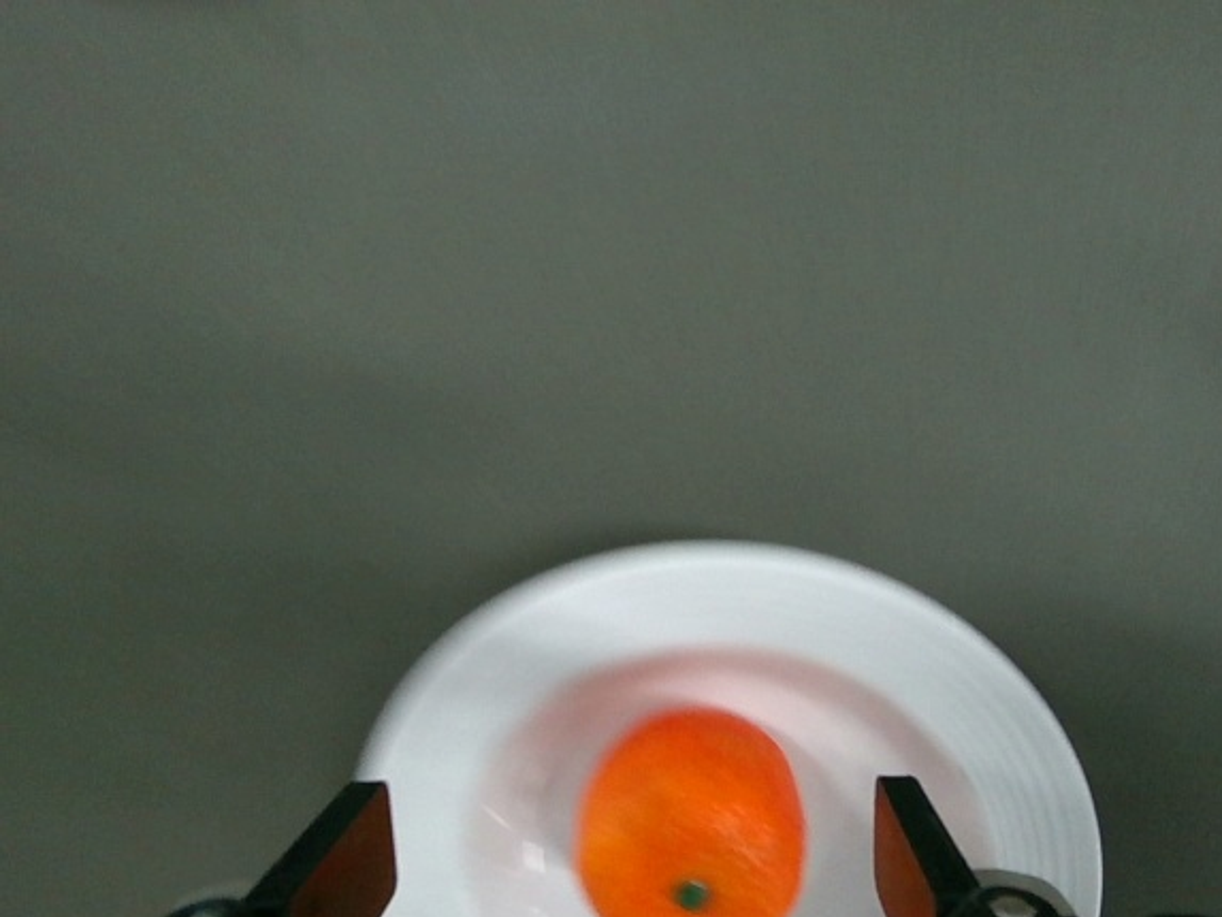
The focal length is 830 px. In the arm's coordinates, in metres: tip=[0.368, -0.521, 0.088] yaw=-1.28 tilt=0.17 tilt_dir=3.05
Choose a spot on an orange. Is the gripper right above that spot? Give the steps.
Orange: pixel (689, 819)
Where the gripper would land: (669, 671)
Error right in the image ≈ 0.008 m
Error up in the image ≈ -0.023 m
Image right, in the arm's axes = (cos(yaw), sin(yaw)) = (cos(-1.28), sin(-1.28)) = (0.287, -0.958)
Image up, in the arm's axes = (-sin(yaw), cos(yaw)) = (0.958, 0.287)
Move = error right × image right + error up × image up = 0.008 × (0.287, -0.958) + (-0.023) × (0.958, 0.287) = (-0.020, -0.014) m
Target = tip + move = (0.368, -0.521) + (-0.020, -0.014) = (0.348, -0.535) m
Distance to move = √((-0.020)² + (-0.014)²) = 0.024 m
Lined up (within 0.02 m)? 0.024 ≥ 0.02, so no
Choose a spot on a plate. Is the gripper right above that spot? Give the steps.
Plate: pixel (860, 672)
Where the gripper would land: (669, 671)
Error right in the image ≈ 0.054 m
Error up in the image ≈ 0.002 m
Image right, in the arm's axes = (cos(yaw), sin(yaw)) = (cos(-1.28), sin(-1.28)) = (0.287, -0.958)
Image up, in the arm's axes = (-sin(yaw), cos(yaw)) = (0.958, 0.287)
Move = error right × image right + error up × image up = 0.054 × (0.287, -0.958) + 0.002 × (0.958, 0.287) = (0.017, -0.051) m
Target = tip + move = (0.368, -0.521) + (0.017, -0.051) = (0.385, -0.572) m
Distance to move = √(0.017² + (-0.051)²) = 0.054 m
Lined up (within 0.02 m)? 0.054 ≥ 0.02, so no
